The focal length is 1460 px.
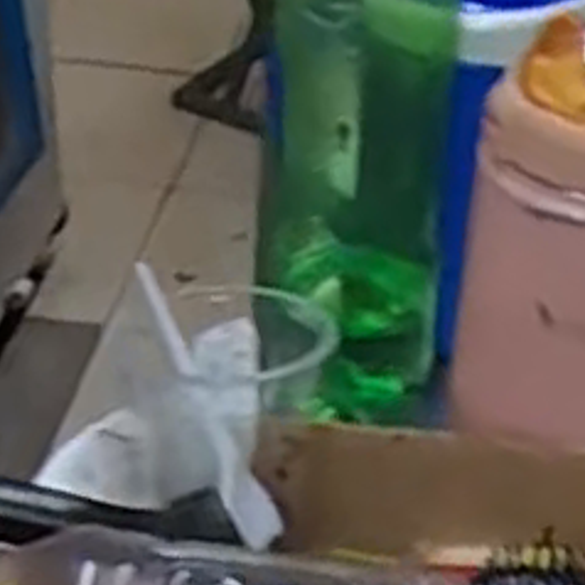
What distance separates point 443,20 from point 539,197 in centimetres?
14.9

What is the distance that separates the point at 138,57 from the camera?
2.648 m

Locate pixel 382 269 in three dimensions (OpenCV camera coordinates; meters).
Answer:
(0.050, -0.013, 0.801)

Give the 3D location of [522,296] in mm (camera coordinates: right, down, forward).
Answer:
(99, 2, 625)

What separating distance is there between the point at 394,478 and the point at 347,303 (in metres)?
0.168

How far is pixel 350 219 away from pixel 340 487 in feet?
0.651

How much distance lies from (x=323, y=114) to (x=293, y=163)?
5.6 centimetres

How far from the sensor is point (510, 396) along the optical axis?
0.647 meters

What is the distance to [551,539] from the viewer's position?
65.0cm

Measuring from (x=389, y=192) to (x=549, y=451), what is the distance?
215 millimetres

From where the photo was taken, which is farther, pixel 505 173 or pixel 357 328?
pixel 357 328

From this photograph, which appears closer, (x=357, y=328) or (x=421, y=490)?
(x=421, y=490)

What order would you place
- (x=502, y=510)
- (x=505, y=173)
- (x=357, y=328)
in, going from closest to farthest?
(x=505, y=173)
(x=502, y=510)
(x=357, y=328)

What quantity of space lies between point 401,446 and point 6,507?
6.88 inches

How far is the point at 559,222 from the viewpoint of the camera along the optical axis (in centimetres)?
59.2

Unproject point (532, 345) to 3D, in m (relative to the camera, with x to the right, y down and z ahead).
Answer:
(0.105, 0.023, 0.632)

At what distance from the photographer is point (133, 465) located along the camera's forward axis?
2.074 feet

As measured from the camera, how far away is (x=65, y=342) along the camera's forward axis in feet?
6.771

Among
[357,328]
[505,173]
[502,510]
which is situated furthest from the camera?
[357,328]

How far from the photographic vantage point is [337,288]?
0.789 metres

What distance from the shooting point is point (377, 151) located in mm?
770

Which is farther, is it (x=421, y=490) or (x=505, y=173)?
(x=421, y=490)

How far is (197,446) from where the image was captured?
0.626 m
